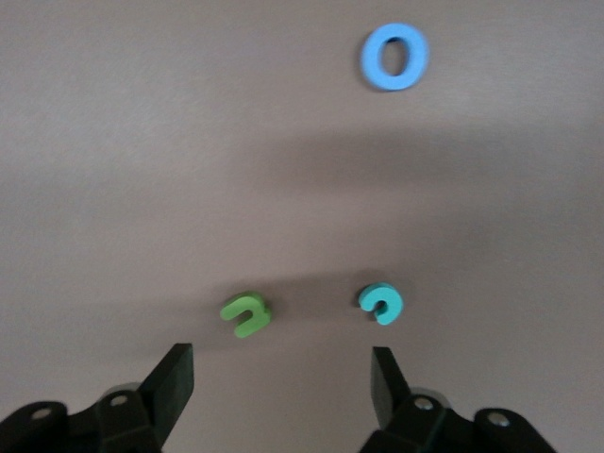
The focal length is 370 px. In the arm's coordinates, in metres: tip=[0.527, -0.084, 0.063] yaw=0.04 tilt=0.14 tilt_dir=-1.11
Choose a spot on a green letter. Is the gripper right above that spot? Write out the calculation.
Green letter: at (260, 318)
Going straight down, the gripper lands at: (282, 307)
Gap right in the picture ≈ -0.013 m
Gap up in the picture ≈ -0.002 m
Picture right, in the arm's axes = (cos(yaw), sin(yaw)) = (cos(0.04), sin(0.04)) = (0.999, 0.040)
Picture up, in the arm's axes = (-sin(yaw), cos(yaw)) = (-0.040, 0.999)
Move = gap right × picture right + gap up × picture up = -0.013 × (0.999, 0.040) + (-0.002) × (-0.040, 0.999) = (-0.013, -0.003) m
Target = tip + move = (0.527, -0.084) + (-0.013, -0.003) = (0.514, -0.087) m
Length of the move = √((-0.013)² + (-0.003)²) = 0.013 m
Lined up (within 0.02 m)? 0.013 < 0.02, so yes
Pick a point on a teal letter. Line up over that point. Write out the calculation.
Teal letter: at (382, 305)
Going straight down, the gripper lands at: (282, 307)
Gap right in the picture ≈ 0.064 m
Gap up in the picture ≈ -0.002 m
Picture right, in the arm's axes = (cos(yaw), sin(yaw)) = (cos(0.04), sin(0.04)) = (0.999, 0.040)
Picture up, in the arm's axes = (-sin(yaw), cos(yaw)) = (-0.040, 0.999)
Move = gap right × picture right + gap up × picture up = 0.064 × (0.999, 0.040) + (-0.002) × (-0.040, 0.999) = (0.064, 0.001) m
Target = tip + move = (0.527, -0.084) + (0.064, 0.001) = (0.591, -0.083) m
Length of the move = √(0.064² + 0.001²) = 0.064 m
Already lined up (within 0.02 m)? 0.064 ≥ 0.02, so no
